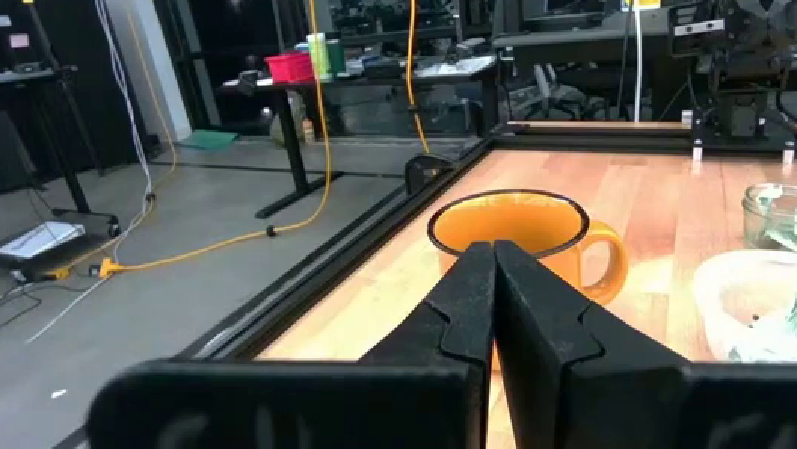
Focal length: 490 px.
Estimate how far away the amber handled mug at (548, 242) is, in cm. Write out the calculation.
True size: about 14.7 cm
Opposite edges: (430, 220), (626, 257)
Apparent size = sqrt((626 - 430)^2 + (257 - 220)^2) = 199 px
Distance from the camera = focal length * true size / apparent size = 490 * 14.7 / 199 = 36.2 cm
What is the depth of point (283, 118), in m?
3.02
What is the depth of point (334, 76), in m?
2.38
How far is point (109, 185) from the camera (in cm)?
377.3
